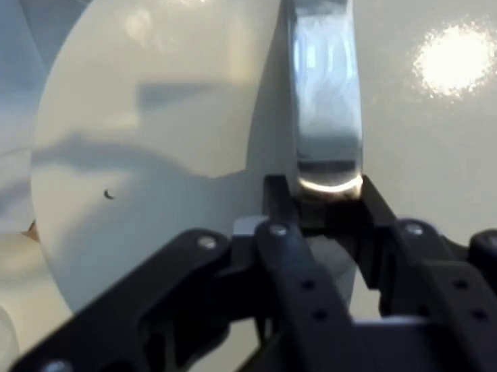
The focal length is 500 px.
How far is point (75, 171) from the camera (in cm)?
18.2
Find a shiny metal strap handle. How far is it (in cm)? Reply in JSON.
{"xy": [325, 73], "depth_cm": 15.6}
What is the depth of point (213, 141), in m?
0.18
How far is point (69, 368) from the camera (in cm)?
8.2
